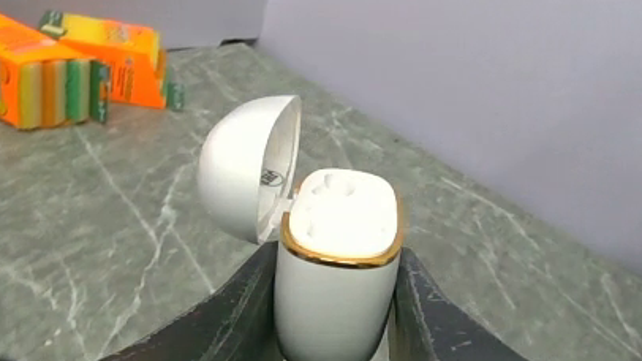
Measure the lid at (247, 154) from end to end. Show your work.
Actual size ≈ 2.9 cm
Opposite edges: (234, 236), (257, 100)
Size in the image = √((257 − 234)² + (236 − 100)²) = 138 px
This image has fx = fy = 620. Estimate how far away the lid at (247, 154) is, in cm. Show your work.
Distance = focal length × actual size / size in the image = 620 × 2.9 / 138 = 13.0 cm
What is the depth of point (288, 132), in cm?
14.2
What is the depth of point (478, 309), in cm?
58.4
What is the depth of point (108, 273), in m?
0.488
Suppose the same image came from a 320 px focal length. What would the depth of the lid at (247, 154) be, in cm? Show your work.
Distance = focal length × actual size / size in the image = 320 × 2.9 / 138 = 6.7 cm
